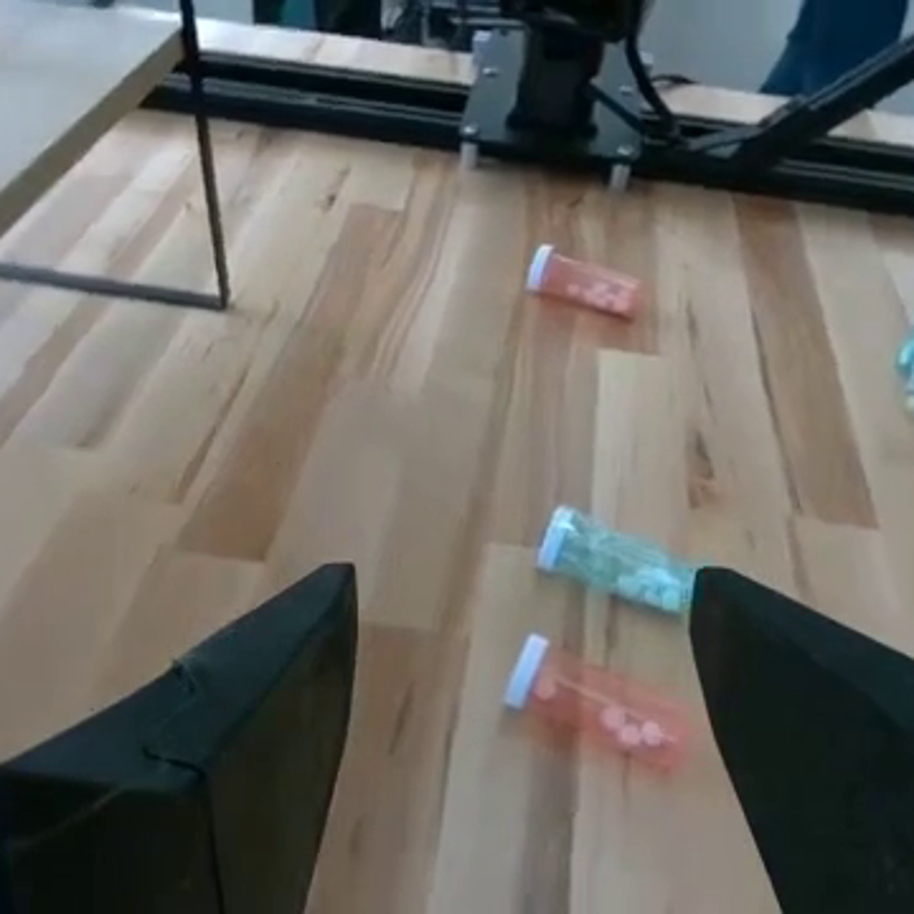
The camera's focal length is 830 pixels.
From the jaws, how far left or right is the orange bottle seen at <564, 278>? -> 44 mm to the right
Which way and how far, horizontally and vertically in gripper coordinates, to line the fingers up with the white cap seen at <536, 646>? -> 15 mm to the right / 105 mm down
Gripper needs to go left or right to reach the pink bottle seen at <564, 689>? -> Right
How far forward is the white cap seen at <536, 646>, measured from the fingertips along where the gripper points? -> 157 mm
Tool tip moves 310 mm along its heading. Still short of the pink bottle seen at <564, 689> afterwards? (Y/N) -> N
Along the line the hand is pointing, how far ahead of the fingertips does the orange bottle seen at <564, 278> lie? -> 374 mm
